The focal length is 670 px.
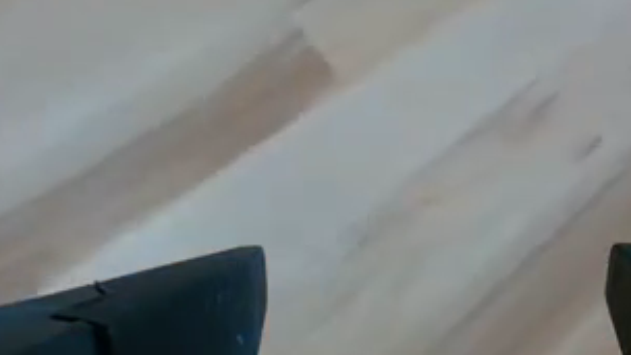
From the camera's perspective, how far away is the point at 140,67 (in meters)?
0.254

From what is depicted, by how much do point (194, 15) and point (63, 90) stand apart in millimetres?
56

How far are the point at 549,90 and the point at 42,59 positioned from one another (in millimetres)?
201

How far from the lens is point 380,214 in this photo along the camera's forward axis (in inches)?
10.00

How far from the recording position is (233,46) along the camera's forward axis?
263 millimetres

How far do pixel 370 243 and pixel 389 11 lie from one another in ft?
0.326

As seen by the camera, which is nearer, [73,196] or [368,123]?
[73,196]

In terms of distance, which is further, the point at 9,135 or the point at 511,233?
the point at 511,233

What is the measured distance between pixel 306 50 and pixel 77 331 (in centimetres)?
21.3

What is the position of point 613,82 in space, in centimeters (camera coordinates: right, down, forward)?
(13.4, -4.3, 29.0)

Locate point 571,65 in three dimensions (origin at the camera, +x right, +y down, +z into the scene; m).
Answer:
(0.114, -0.050, 0.289)

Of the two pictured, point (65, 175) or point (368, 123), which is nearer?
point (65, 175)

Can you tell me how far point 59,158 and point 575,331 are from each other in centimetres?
20.1

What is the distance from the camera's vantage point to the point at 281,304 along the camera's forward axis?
0.239 m

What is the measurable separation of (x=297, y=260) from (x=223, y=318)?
157 millimetres

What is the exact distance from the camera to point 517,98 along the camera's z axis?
27.9 centimetres

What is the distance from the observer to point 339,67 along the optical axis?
0.880 ft

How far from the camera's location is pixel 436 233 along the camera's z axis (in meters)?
0.256

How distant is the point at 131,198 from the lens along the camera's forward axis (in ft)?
0.788

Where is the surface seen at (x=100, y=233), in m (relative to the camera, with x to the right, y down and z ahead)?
(-0.072, 0.019, 0.235)

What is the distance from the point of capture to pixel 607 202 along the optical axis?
10.72 inches
